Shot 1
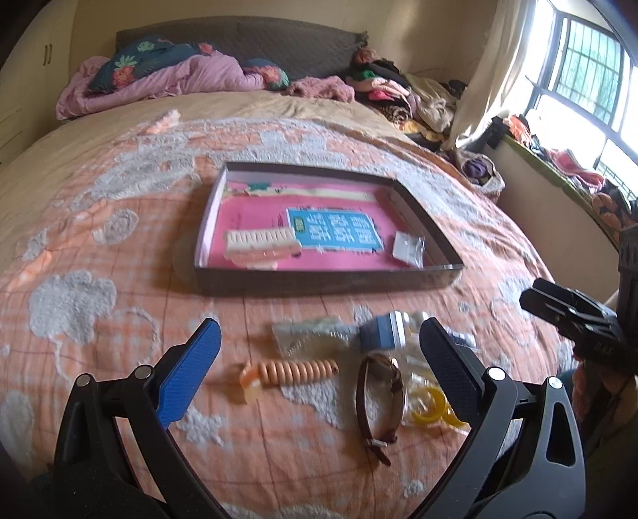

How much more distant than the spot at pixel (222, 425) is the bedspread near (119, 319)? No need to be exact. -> 1 inch
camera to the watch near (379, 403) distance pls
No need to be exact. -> 7 inches
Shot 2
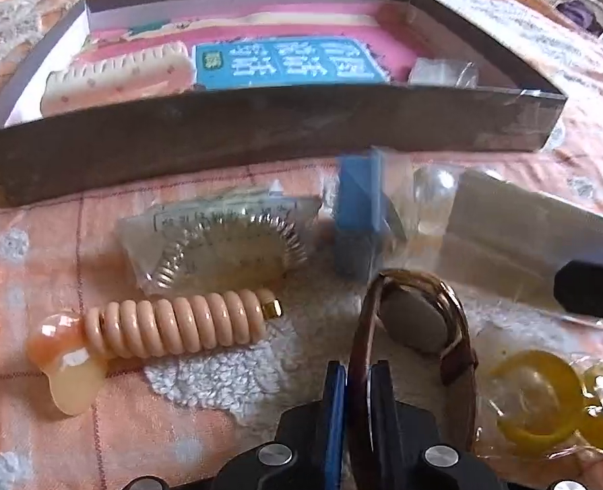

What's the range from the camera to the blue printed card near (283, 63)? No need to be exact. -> 10 inches
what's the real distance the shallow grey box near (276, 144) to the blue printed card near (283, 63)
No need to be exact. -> 4 inches
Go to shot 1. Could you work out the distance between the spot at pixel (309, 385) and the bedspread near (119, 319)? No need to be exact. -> 7 inches
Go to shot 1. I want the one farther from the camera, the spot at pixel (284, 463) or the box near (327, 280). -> The box near (327, 280)
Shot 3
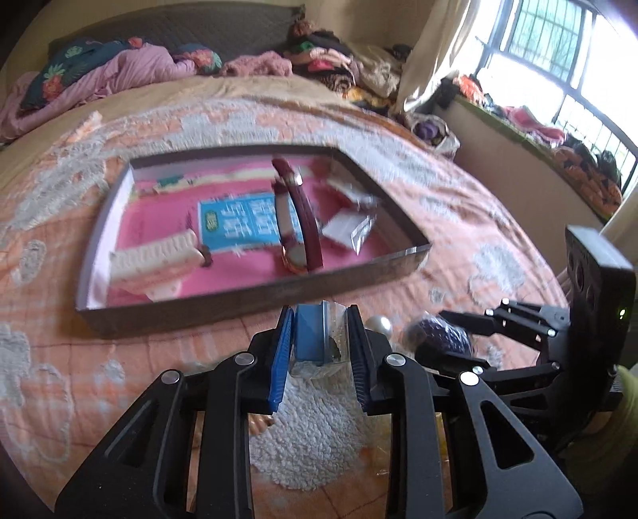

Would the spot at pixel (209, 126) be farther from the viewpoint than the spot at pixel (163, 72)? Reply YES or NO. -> NO
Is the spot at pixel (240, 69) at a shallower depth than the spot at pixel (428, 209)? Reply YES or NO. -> NO
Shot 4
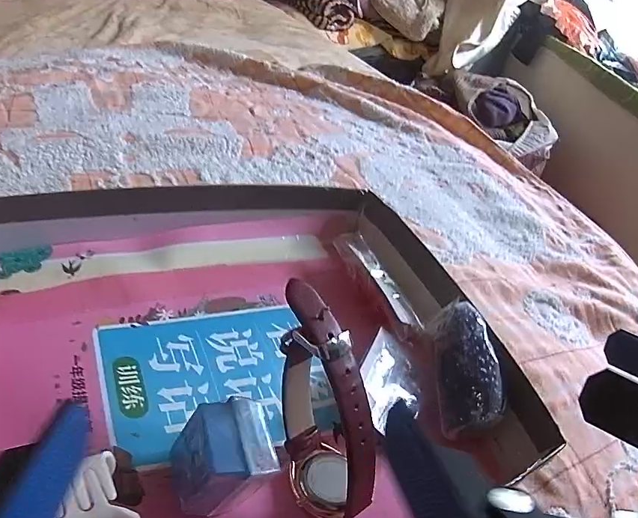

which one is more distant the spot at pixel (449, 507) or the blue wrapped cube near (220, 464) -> The blue wrapped cube near (220, 464)
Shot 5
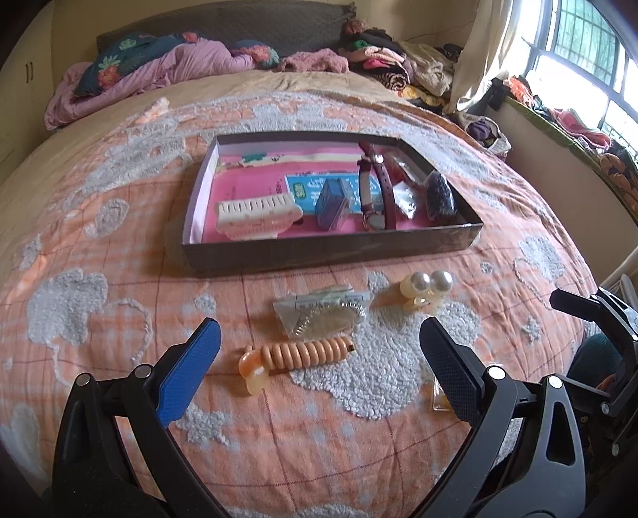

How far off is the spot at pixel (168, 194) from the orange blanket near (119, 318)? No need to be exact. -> 7 inches
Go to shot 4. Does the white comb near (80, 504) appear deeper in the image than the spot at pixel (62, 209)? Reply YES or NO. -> NO
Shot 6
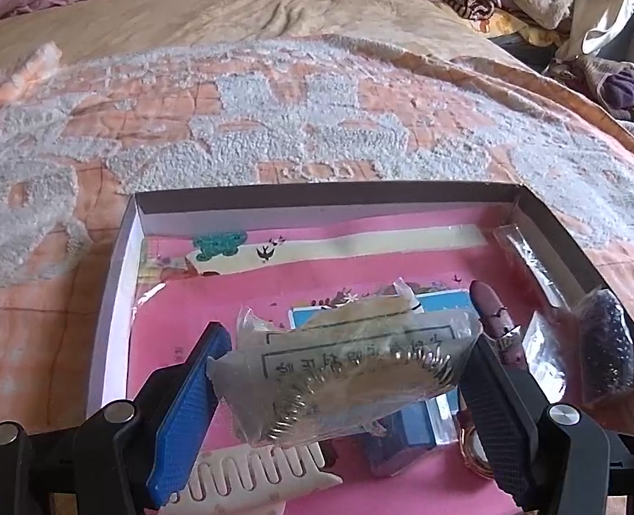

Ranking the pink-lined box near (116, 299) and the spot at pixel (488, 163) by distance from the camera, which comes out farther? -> The spot at pixel (488, 163)
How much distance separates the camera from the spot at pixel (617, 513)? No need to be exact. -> 6 inches
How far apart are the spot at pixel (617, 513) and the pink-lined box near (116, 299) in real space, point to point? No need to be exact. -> 12 inches
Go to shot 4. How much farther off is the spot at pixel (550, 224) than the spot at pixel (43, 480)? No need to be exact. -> 17 inches
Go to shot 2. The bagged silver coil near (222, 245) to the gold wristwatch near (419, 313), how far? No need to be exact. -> 3 inches
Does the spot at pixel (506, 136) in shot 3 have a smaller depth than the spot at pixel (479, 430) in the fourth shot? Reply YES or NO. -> NO
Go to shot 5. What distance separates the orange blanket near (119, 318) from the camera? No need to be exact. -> 6 inches
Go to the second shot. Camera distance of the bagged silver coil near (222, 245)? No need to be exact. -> 5 inches
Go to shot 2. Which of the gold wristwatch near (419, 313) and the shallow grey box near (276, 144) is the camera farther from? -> The shallow grey box
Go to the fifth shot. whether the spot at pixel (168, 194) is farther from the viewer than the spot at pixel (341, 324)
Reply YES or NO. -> YES
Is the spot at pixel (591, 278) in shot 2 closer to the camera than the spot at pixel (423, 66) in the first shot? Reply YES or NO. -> YES
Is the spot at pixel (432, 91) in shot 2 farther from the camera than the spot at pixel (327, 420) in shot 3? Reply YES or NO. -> YES
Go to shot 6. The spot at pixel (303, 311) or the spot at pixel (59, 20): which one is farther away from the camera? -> The spot at pixel (59, 20)
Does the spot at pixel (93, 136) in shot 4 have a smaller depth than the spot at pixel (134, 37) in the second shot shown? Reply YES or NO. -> NO
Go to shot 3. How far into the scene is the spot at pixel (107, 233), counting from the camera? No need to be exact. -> 7 inches
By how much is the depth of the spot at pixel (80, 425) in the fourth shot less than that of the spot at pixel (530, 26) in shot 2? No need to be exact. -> 14 inches
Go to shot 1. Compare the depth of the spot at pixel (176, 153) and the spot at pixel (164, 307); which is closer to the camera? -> The spot at pixel (164, 307)
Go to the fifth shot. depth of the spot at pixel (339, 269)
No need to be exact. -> 8 inches
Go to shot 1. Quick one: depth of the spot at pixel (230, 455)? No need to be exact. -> 5 inches
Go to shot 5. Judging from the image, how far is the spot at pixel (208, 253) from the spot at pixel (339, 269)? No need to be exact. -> 4 inches
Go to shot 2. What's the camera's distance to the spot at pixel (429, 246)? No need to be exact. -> 5 inches
